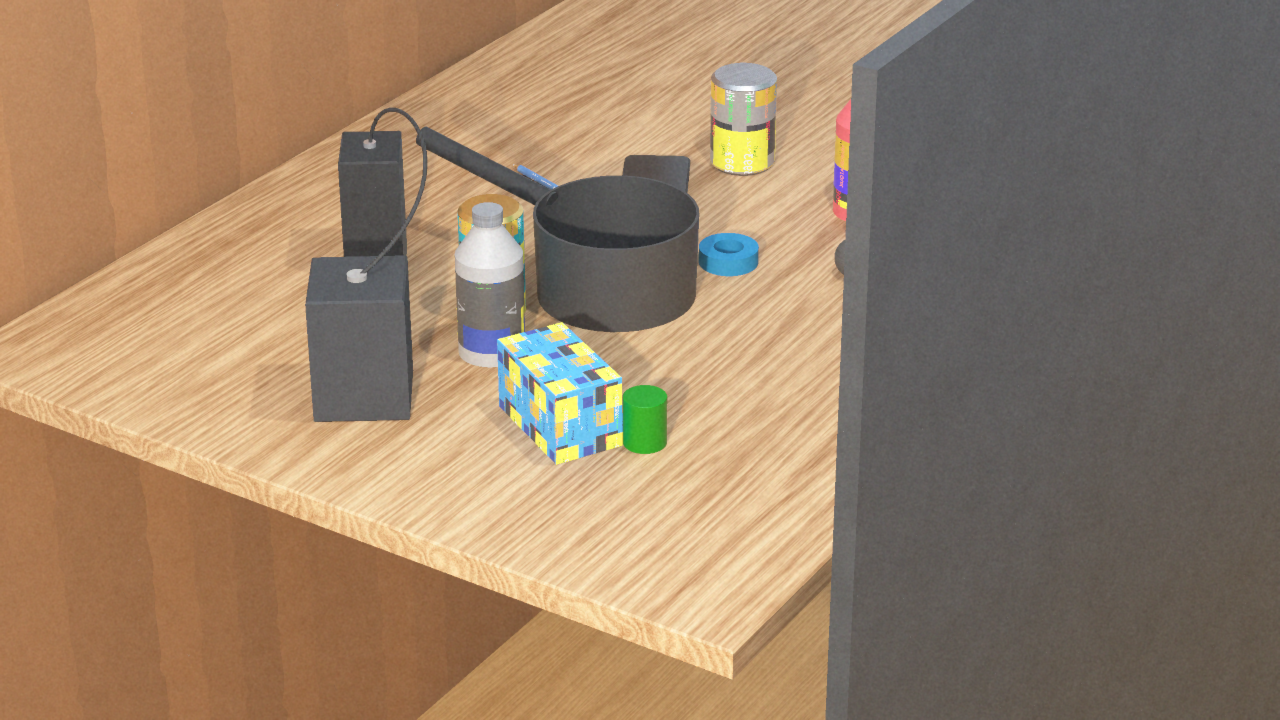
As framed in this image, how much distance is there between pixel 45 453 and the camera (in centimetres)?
284.2

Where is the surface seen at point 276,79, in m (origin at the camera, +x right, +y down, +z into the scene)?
(-0.410, -0.317, 3.011)

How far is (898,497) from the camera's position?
213.9 cm

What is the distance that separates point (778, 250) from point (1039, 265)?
61.5cm

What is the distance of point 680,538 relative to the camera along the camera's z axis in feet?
7.787

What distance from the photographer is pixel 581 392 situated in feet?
8.058

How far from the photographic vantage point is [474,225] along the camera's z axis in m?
2.596

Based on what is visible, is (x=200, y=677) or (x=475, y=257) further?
(x=200, y=677)

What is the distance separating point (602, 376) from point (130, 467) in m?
0.739

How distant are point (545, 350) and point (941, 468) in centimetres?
47.0

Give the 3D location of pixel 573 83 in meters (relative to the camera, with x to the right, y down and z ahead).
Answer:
(-0.081, -0.335, 3.236)

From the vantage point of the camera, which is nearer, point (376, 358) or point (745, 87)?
point (376, 358)

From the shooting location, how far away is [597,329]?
2.700 metres

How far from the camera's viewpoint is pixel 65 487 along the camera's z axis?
2.886 metres

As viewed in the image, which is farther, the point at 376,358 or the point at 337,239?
the point at 337,239

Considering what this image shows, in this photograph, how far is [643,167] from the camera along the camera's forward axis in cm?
301.3

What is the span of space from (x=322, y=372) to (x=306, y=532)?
82.3cm

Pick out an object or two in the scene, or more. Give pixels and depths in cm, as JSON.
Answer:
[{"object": "bottle", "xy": [488, 287], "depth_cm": 259.4}, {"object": "box", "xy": [560, 392], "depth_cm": 244.7}]
